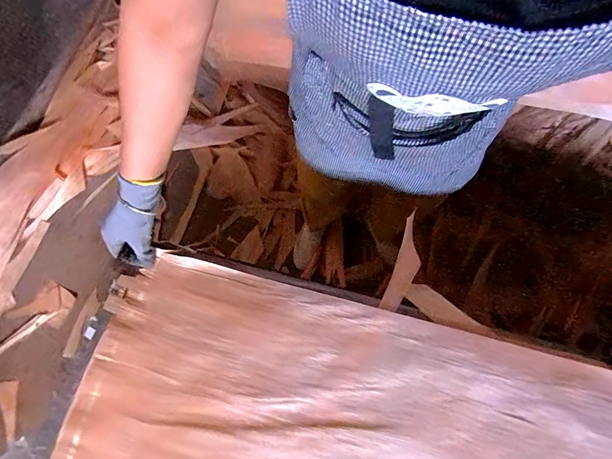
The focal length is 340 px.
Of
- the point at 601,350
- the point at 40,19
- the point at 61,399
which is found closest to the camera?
the point at 601,350

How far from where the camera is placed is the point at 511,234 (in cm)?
110.3

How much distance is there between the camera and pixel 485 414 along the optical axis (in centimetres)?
44.9

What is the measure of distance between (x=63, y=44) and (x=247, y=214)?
43.43 inches

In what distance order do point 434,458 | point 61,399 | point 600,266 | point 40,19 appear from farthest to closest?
1. point 40,19
2. point 61,399
3. point 600,266
4. point 434,458

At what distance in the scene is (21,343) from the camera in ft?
4.07

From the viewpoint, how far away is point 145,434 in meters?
0.44

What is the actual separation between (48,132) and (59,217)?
37.0 cm

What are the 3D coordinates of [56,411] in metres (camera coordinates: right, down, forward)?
(-0.875, 0.641, 1.196)

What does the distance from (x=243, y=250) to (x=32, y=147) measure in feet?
3.18

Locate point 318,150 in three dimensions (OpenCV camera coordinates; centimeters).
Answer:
(2.5, -15.6, 67.7)

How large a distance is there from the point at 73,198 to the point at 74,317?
0.48 metres

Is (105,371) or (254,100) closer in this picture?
(105,371)

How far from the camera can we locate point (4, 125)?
1324 mm

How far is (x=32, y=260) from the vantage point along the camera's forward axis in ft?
4.36

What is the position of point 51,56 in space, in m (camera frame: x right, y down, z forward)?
(-1.070, -0.724, 1.428)

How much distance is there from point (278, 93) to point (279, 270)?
729 millimetres

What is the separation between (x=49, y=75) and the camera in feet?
4.73

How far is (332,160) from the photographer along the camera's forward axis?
678mm

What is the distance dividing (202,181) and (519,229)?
3.791 ft

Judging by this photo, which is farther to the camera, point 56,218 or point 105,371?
point 56,218

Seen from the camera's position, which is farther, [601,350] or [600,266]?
[600,266]

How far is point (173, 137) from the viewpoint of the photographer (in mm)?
429
